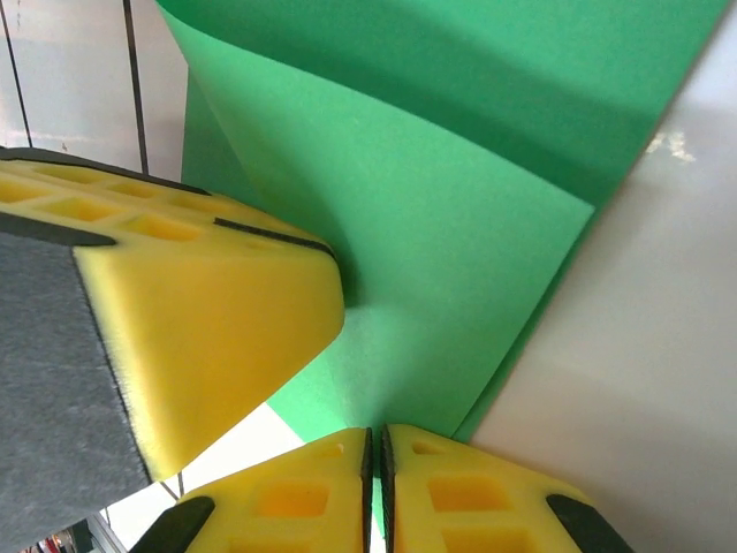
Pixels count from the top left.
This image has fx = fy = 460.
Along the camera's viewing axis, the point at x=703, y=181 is 2 inches out.
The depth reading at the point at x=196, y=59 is 4 inches.
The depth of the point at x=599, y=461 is 3 inches.
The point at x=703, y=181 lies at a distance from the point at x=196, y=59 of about 4 inches.
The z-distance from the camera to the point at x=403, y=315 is 3 inches.
